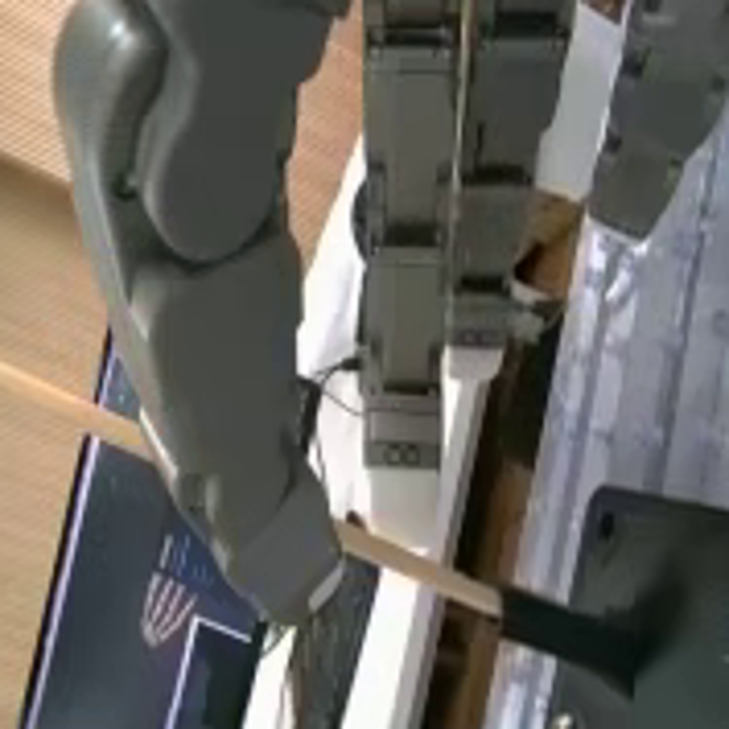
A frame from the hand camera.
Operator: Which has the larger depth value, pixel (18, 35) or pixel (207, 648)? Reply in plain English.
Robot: Between pixel (18, 35) and pixel (207, 648), the more distant from the lens is pixel (18, 35).
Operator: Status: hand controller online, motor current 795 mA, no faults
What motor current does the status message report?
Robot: 795 mA
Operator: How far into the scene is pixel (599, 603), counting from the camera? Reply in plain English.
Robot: Pixel (599, 603) sits 17.0 cm from the camera.
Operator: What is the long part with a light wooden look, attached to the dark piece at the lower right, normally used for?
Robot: Holding it as a handle
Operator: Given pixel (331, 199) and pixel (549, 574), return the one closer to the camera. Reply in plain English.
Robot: Of pixel (331, 199) and pixel (549, 574), the shallower in depth is pixel (549, 574).
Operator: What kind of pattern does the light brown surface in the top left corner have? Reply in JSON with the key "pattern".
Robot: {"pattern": "thin parallel lines"}
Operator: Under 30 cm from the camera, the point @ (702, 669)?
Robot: Yes.
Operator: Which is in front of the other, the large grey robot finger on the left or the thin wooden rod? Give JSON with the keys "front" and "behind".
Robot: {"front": "large grey robot finger", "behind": "thin wooden rod"}
